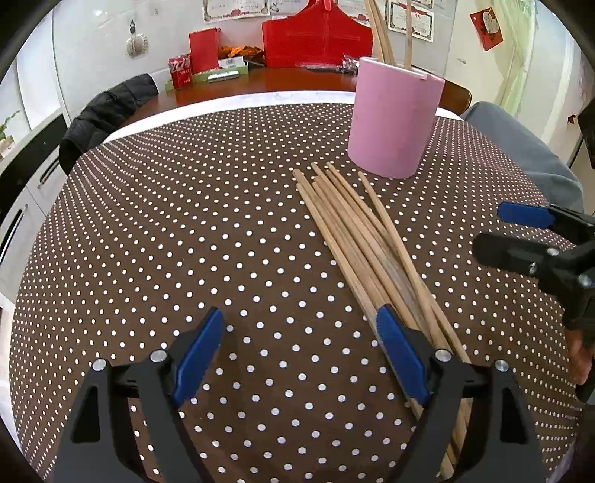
Q: Estimate the distance that separates pixel (246, 250) and pixel (249, 409). [cm] Round it.
A: about 10cm
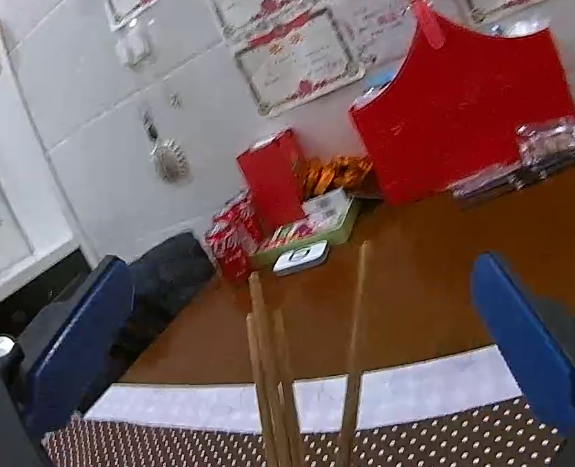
Q: Estimate the distance that separates pixel (446, 25) and pixel (257, 56). [cm] Round it.
A: about 49cm
